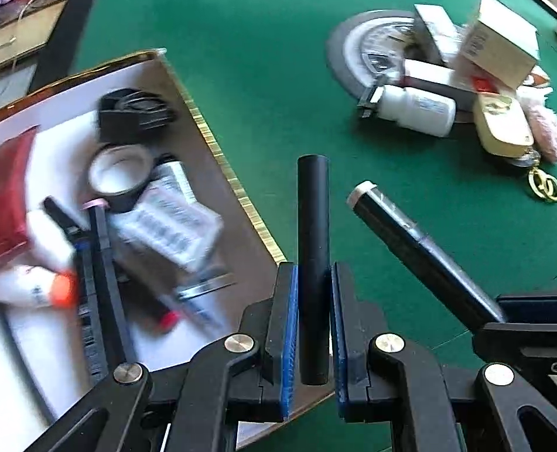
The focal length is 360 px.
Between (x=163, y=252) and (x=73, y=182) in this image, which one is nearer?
(x=163, y=252)

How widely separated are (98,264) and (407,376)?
0.662 ft

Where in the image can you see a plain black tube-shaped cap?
(314, 256)

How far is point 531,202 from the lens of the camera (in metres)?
0.257

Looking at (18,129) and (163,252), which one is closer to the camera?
(163,252)

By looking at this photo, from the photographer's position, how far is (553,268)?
228 mm

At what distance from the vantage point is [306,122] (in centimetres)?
30.0

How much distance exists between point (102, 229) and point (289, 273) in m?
0.161

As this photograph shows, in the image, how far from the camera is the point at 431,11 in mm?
337

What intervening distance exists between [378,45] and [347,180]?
194 millimetres

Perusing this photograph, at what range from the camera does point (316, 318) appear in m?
0.120

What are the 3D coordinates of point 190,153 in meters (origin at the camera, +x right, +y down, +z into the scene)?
(-0.067, -0.054, 0.263)

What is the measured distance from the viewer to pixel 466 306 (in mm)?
134

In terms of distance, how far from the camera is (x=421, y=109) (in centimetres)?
27.2

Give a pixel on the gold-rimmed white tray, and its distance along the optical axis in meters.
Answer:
[209,144], 0.248 meters

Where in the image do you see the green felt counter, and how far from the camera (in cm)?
(249,34), 36.8 cm

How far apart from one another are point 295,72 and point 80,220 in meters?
0.242

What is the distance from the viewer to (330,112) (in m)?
0.306

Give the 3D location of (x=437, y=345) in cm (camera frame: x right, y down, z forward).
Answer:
(10.2, 8.1, 21.0)
